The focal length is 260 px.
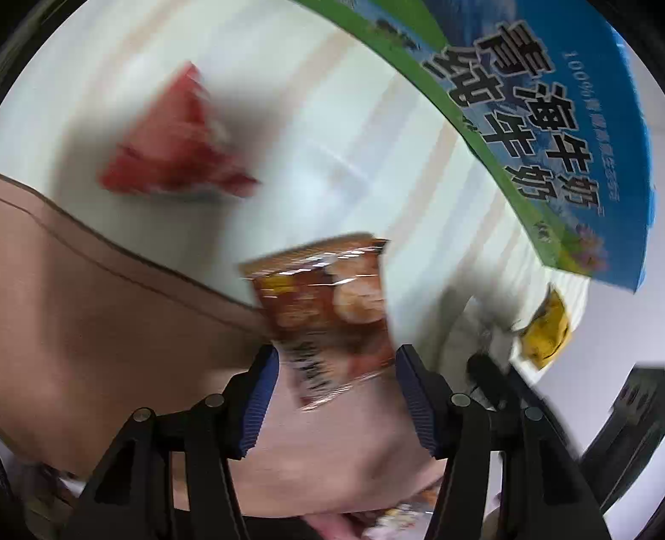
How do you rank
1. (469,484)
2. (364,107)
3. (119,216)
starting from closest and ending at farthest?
(469,484) → (119,216) → (364,107)

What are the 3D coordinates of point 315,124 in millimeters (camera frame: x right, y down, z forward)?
(-7, -59, 95)

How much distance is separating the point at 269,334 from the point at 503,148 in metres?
0.16

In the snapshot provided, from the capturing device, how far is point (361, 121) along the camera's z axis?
0.10m

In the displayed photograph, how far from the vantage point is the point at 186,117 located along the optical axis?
7.1 centimetres

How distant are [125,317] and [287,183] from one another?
0.09 meters

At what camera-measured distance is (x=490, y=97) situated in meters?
0.09

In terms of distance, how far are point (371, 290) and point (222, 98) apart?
0.349ft

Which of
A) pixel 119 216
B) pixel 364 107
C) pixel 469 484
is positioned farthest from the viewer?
pixel 364 107

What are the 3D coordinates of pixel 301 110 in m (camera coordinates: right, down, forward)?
(-0.013, -0.064, 0.090)

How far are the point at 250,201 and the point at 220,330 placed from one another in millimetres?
56

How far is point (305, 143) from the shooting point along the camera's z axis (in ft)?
0.31

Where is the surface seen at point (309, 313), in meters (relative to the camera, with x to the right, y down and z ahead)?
(-0.010, 0.019, 0.113)

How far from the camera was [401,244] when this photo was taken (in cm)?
12.8

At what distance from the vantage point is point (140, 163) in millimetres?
69

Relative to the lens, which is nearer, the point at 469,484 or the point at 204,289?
the point at 469,484

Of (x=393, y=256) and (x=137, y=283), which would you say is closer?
(x=137, y=283)

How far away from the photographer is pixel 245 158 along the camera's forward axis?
0.286 feet

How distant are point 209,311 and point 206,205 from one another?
0.04m

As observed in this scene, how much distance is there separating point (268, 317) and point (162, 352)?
0.173ft

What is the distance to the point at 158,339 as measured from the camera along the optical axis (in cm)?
9.2

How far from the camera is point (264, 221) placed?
0.10 meters

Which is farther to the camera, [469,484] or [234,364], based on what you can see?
[234,364]
